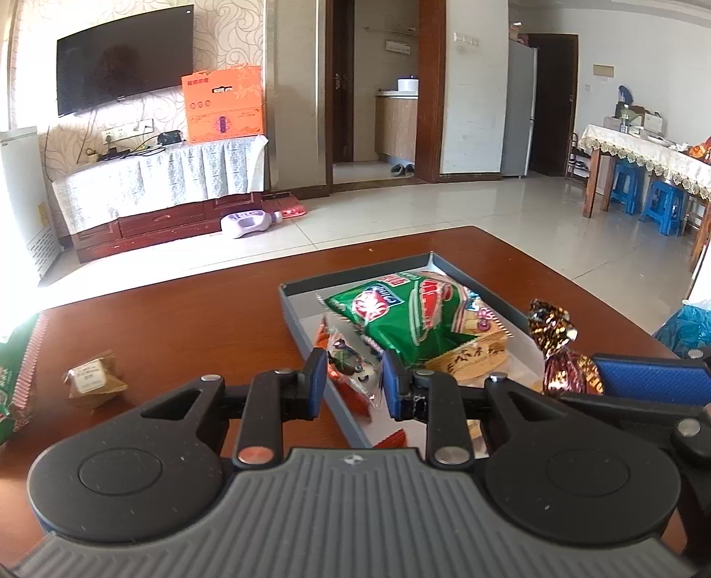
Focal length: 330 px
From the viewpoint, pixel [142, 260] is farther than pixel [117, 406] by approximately 1216 mm.
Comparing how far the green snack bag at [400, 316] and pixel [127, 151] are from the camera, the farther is pixel [127, 151].
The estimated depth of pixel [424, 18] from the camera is 2079 mm.
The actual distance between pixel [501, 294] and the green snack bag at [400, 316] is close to 197 mm.
